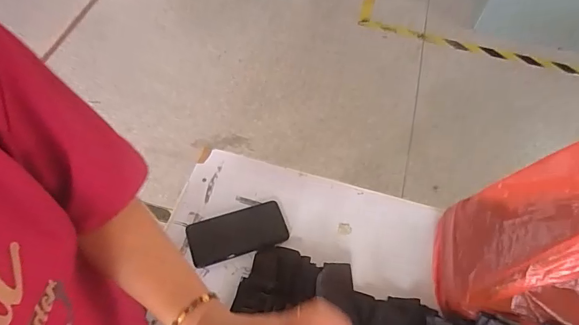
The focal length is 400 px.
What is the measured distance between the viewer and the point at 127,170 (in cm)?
37.3

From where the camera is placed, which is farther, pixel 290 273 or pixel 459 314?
pixel 290 273

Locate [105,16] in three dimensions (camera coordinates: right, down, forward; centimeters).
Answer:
(-94.5, -74.9, 205.3)

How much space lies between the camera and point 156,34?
207.3 cm

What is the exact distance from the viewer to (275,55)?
2084mm

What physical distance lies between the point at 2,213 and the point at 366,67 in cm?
200.0

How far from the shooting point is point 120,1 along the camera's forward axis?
7.089ft

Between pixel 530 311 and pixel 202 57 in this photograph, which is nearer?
pixel 530 311

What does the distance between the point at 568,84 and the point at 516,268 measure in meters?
1.975

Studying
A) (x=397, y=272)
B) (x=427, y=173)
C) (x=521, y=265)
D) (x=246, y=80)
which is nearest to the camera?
(x=521, y=265)

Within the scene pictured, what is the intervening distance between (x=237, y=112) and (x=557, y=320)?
4.924 feet

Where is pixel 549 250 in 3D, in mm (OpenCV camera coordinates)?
(302, 103, 464)

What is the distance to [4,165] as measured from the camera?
0.244 meters

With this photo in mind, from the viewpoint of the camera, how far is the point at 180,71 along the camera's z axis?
1.927m

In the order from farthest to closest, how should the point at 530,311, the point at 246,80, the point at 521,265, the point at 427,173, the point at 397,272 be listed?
1. the point at 246,80
2. the point at 427,173
3. the point at 397,272
4. the point at 530,311
5. the point at 521,265

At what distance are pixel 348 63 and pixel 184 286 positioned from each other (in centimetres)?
184.6

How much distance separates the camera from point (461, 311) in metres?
0.567

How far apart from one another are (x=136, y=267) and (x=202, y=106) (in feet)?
4.975

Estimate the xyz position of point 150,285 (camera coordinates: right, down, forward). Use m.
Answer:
(-0.134, 0.119, 0.384)

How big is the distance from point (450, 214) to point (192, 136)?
1281 mm

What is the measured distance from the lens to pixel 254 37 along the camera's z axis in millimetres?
2156

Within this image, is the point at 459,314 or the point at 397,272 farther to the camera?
the point at 397,272

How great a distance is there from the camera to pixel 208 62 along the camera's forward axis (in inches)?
79.04
